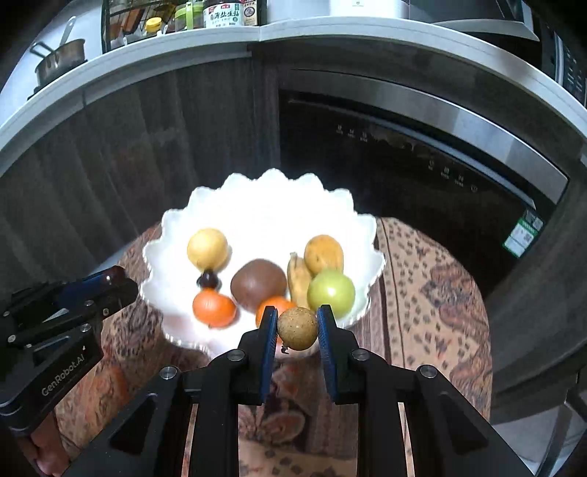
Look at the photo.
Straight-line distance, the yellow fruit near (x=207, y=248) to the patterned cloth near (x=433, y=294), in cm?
30.5 cm.
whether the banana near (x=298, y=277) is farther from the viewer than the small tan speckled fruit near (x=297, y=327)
Yes.
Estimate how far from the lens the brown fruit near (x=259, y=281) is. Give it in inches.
8.9 in.
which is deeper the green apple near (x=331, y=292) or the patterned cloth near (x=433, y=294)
The patterned cloth.
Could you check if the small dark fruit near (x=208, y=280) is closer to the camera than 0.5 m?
Yes.
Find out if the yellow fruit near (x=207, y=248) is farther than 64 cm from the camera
No.
